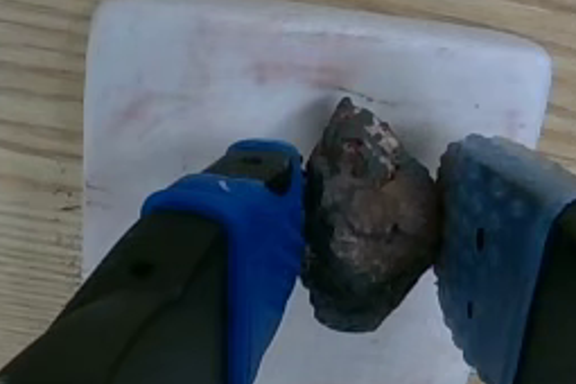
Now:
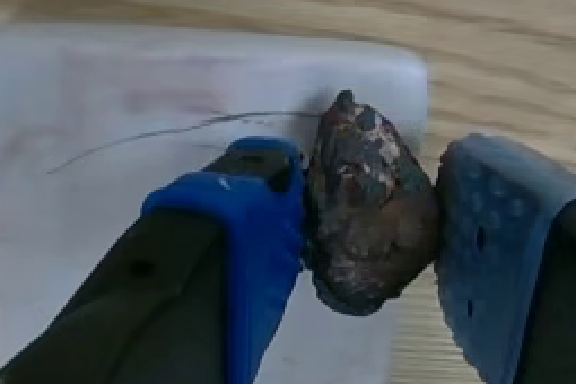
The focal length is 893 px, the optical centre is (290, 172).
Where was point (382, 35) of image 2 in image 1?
[502, 24]
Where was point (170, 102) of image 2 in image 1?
[297, 76]
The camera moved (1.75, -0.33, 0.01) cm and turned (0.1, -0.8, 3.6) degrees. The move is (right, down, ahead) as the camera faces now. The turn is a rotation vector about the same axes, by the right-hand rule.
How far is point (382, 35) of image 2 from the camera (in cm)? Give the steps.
Match in image 1: (502, 24)
Lens distortion: small
With the camera's turn undone = (502, 24) rotated by (-0.1, 0.8, -3.6) degrees = (505, 12)
Disparity in x = 505 - 382 = 123 px
Pixels from centre = 505 - 290 = 215 px
Depth = (focal length · move right - pixels from centre · move ahead) / disparity = (893 · 1.75 - 215 · 0.01) / 123 = (1562.75 - 2.15) / 123 = 1560.6 / 123 = 12.7 cm
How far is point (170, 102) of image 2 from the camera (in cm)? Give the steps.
Match in image 1: (297, 76)
Lens distortion: small
With the camera's turn undone = (297, 76) rotated by (-0.1, 0.8, -3.6) degrees = (303, 77)
Disparity in x = 303 - 170 = 133 px
Pixels from centre = 303 - 290 = 13 px
Depth = (focal length · move right - pixels from centre · move ahead) / disparity = (893 · 1.75 - 13 · 0.01) / 133 = (1562.75 - 0.13) / 133 = 1562.62 / 133 = 11.7 cm
